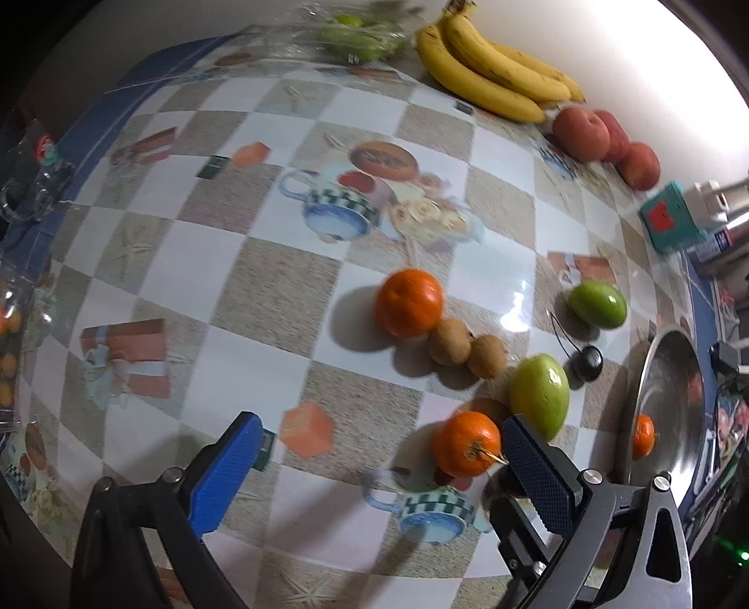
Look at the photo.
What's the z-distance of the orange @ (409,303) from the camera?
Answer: 5.5 in
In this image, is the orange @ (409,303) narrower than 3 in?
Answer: Yes
